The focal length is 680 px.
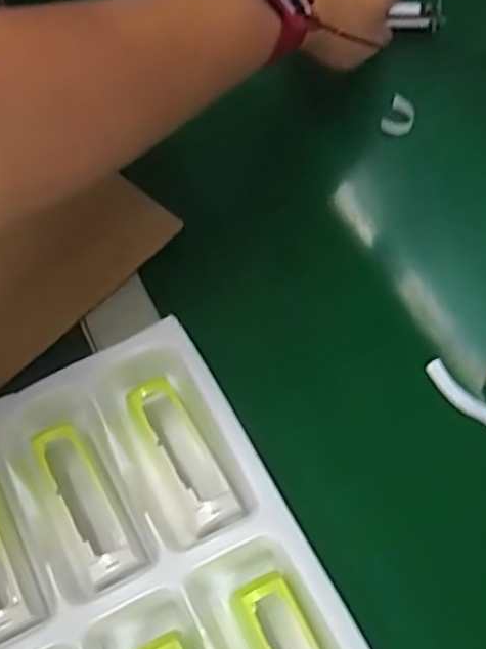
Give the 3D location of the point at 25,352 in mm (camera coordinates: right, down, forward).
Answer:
(-125, 16, 386)

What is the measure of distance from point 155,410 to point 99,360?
40 millimetres

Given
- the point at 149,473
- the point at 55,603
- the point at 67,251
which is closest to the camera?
the point at 55,603

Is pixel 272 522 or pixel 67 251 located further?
pixel 67 251

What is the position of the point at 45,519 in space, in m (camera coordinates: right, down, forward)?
(-0.093, 0.092, 0.312)

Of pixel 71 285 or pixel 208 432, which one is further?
pixel 71 285

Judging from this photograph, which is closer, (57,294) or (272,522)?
(272,522)

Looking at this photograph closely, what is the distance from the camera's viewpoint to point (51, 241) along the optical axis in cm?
38.1

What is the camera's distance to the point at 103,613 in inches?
11.46

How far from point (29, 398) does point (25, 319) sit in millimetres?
57

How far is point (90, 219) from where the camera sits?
38.7cm

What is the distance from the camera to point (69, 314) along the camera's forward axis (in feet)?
1.28

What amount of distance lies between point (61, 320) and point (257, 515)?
0.16m

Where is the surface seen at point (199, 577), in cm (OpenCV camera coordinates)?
(-2.1, 11.9, 31.1)

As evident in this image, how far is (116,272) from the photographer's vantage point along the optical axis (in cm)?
39.6

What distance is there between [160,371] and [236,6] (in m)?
0.18

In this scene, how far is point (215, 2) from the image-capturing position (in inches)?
13.23

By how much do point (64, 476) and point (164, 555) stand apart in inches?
2.90

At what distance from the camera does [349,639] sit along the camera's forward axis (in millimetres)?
289

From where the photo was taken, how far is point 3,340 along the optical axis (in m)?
0.38

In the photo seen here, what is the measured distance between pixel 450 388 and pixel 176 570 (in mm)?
174

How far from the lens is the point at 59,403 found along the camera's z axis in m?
0.35

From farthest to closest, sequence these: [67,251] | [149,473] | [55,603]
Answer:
1. [67,251]
2. [149,473]
3. [55,603]
